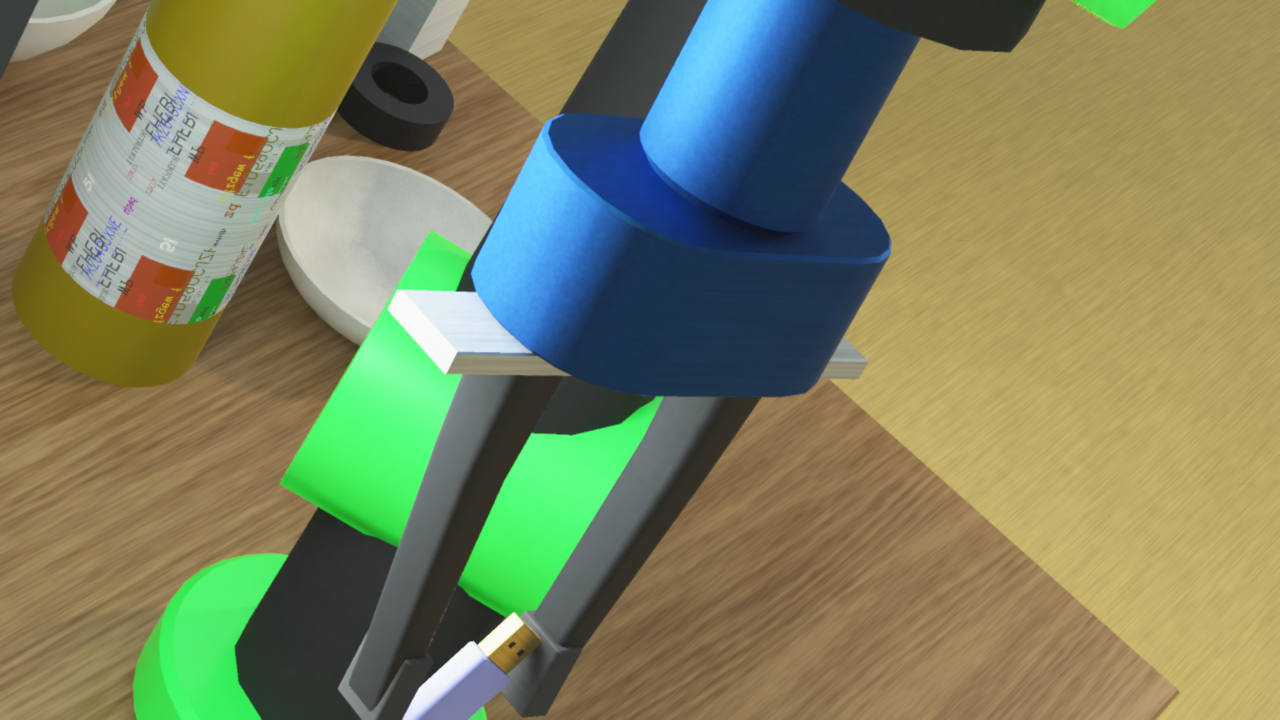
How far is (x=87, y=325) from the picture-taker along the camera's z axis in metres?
1.351

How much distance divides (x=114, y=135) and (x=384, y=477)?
263 mm

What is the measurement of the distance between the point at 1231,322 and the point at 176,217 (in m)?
2.079

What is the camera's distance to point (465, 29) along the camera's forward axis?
2.925 meters

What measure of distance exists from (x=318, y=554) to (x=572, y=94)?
209 mm

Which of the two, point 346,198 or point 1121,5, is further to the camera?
point 346,198

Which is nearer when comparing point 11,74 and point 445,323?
point 445,323

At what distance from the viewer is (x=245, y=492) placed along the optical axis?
53.60 inches

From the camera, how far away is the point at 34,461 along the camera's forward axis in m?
1.312

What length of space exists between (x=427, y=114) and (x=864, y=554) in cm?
31.3

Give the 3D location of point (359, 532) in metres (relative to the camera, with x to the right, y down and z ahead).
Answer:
(-0.103, 0.064, 1.166)

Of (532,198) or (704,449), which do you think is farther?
(704,449)

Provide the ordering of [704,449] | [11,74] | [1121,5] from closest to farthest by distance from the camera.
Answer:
[1121,5] → [704,449] → [11,74]

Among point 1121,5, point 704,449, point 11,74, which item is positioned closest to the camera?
point 1121,5

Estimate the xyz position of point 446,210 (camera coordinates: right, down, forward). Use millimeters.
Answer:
(-94, -73, 1537)

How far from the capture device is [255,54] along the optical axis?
126.1 centimetres

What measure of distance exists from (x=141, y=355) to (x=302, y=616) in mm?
213

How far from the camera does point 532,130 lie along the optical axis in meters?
1.673

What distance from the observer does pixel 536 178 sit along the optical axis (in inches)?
26.61

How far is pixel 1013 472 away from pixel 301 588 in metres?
1.709

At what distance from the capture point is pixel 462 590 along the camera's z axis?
1.163 meters

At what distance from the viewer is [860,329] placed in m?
2.885

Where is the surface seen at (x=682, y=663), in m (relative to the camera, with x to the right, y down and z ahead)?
(0.019, 0.136, 1.421)
